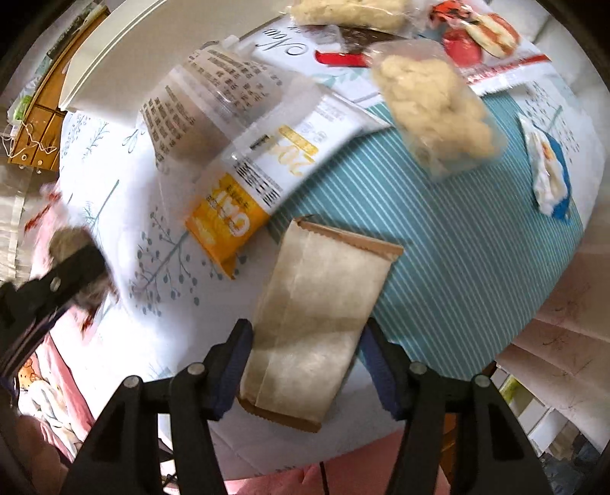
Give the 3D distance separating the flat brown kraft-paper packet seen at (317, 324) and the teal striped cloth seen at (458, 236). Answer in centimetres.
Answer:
8.2
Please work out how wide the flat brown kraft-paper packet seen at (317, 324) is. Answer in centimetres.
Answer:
4.8
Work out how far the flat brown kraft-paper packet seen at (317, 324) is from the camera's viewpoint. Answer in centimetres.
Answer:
9.7
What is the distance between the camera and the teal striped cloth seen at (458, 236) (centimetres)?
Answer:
9.9
